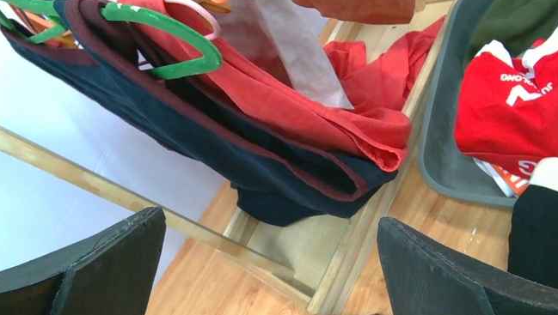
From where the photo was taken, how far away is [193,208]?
77.3cm

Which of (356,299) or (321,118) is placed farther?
(356,299)

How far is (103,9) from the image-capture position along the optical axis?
0.758 feet

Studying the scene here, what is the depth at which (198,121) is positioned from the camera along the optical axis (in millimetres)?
322

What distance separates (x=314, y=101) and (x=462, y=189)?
24.3 cm

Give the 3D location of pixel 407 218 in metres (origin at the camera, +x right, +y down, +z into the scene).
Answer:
(0.171, 0.082, 0.496)

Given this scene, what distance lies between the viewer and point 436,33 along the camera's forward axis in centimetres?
60.4

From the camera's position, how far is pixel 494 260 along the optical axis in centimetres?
40.6

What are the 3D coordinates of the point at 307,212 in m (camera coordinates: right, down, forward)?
(0.044, 0.087, 0.581)

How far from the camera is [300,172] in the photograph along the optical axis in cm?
35.9

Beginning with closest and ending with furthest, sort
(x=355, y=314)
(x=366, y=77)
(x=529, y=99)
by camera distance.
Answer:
(x=529, y=99)
(x=355, y=314)
(x=366, y=77)

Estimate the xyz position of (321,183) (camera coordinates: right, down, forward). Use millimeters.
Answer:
(40, 25, 360)

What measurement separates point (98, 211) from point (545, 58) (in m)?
0.686

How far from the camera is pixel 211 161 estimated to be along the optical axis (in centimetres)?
38.9

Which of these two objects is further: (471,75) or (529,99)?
(471,75)

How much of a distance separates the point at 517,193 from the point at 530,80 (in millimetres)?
122

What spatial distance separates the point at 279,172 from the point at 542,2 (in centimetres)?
37.5

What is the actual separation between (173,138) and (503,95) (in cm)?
33.9

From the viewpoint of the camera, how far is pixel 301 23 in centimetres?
33.2

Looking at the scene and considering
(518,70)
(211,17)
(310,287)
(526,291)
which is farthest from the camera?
(310,287)

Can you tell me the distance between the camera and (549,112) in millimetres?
354

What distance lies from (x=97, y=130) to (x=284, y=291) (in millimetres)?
410

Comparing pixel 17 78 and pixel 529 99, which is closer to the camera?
pixel 529 99
